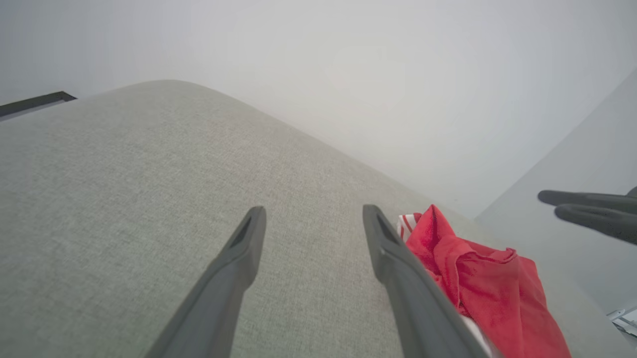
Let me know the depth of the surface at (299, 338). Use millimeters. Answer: The camera is 169 millimeters from the surface at (299, 338).
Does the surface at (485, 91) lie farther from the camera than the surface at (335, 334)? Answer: yes
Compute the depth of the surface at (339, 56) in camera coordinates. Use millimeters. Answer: Roughly 542 millimeters.
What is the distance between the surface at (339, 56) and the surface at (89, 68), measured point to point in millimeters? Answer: Just about 744 millimeters.
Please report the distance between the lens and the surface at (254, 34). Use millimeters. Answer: Roughly 549 millimeters from the viewpoint.
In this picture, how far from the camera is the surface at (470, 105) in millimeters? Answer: It's 549 millimeters away.
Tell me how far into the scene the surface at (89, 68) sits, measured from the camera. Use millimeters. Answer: Somewhere near 697 millimeters.
